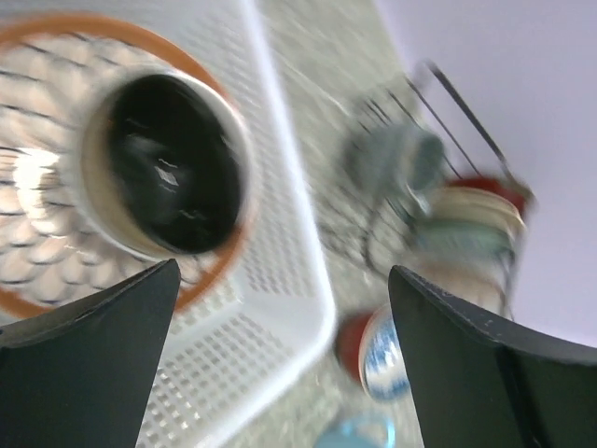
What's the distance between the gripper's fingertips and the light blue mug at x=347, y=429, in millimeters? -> 437
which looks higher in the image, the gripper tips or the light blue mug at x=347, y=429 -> the gripper tips
